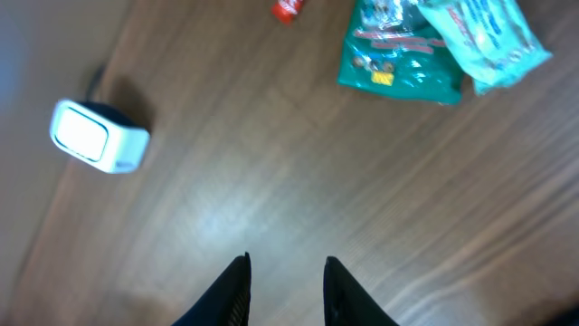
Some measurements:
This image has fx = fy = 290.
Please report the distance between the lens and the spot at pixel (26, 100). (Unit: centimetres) The depth of the spot at pixel (26, 100) is 46.7 centimetres.
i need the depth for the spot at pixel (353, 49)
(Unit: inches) The spot at pixel (353, 49) appears at a camera distance of 13.2 inches.
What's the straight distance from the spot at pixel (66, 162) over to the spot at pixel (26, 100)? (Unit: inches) In the real scene, the spot at pixel (66, 162) and the spot at pixel (26, 100) are separated by 7.1 inches, point to point.
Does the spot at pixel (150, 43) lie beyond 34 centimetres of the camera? yes
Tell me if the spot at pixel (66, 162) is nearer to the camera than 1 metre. yes
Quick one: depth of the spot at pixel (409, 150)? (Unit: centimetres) The distance from the camera to the spot at pixel (409, 150) is 36.6 centimetres.
